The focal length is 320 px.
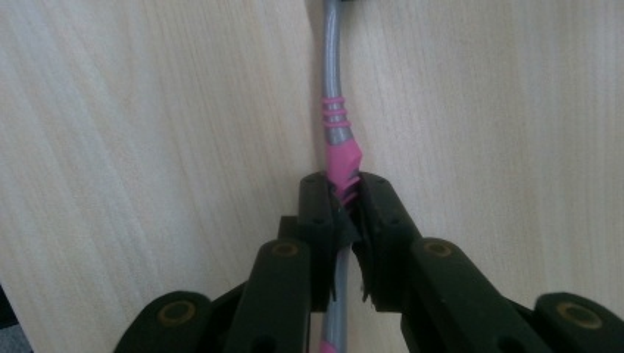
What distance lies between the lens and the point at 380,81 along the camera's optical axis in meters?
0.110

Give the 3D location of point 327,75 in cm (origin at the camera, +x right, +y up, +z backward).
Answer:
(0.5, 3.3, -10.5)

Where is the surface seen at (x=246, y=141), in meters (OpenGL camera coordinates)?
(-0.023, 0.012, -0.112)

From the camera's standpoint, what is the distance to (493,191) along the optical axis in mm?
122

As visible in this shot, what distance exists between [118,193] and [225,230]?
40 millimetres

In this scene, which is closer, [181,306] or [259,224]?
[181,306]

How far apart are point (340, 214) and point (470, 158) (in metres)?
0.060

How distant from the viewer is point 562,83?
0.114 meters

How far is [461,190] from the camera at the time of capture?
12.1 centimetres

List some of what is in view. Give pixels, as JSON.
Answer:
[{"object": "toothbrush", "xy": [337, 125]}]

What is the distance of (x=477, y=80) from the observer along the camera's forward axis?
112 millimetres

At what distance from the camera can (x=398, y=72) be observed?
0.360 ft

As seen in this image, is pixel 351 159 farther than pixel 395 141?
No

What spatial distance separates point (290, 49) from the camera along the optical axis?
0.106 metres

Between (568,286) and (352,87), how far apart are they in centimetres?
12.4

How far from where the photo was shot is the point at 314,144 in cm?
11.0

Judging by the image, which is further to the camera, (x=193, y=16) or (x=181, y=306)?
(x=193, y=16)

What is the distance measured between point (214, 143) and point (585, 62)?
0.134 metres
